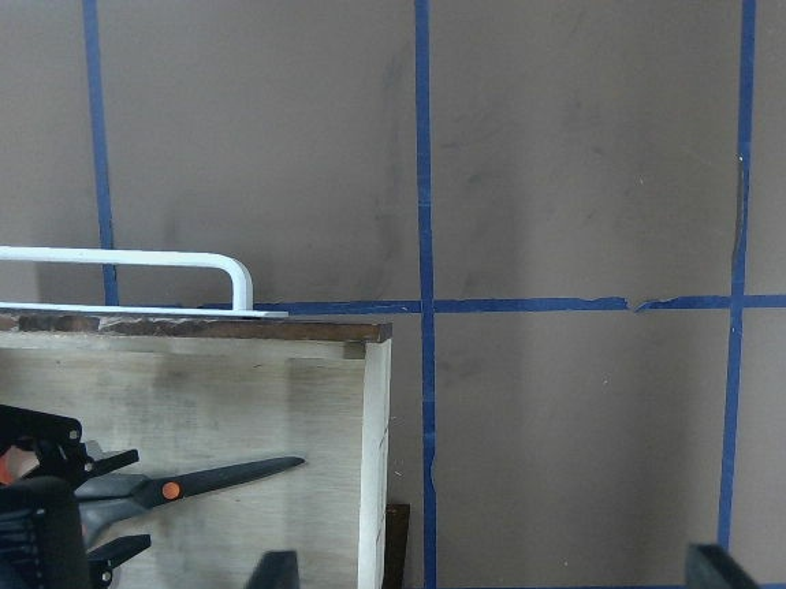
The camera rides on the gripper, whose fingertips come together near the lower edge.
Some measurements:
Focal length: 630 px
Tell me the gap between the fingertips and the white bar handle. (in inches) Roughly is fine. Reply in plain English.
Answer:
Roughly 12in.
